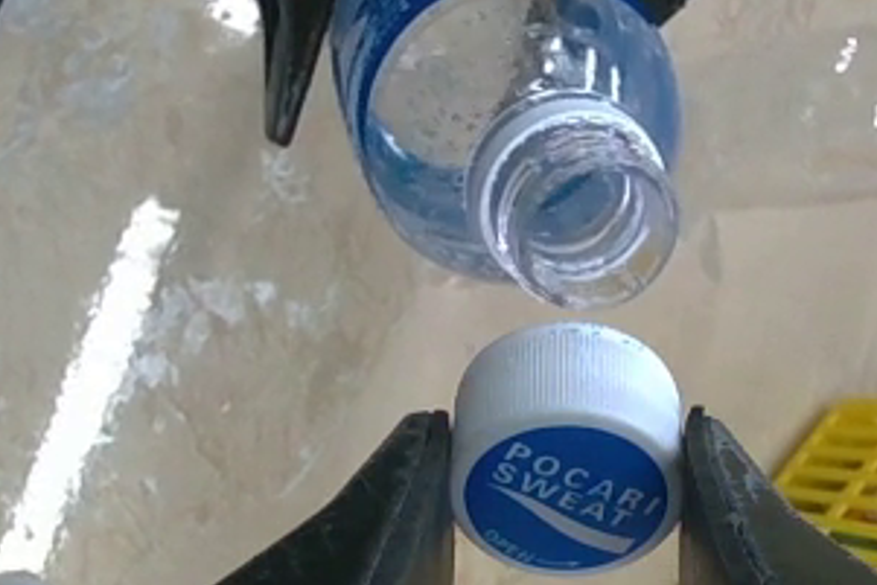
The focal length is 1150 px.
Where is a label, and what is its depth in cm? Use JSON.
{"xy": [560, 499], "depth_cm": 13.5}
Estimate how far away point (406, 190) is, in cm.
20.3
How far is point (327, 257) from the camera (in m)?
0.47
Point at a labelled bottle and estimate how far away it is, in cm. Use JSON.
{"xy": [508, 97], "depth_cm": 19.0}
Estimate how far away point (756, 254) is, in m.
0.59
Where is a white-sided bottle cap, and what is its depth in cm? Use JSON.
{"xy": [566, 406], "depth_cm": 13.2}
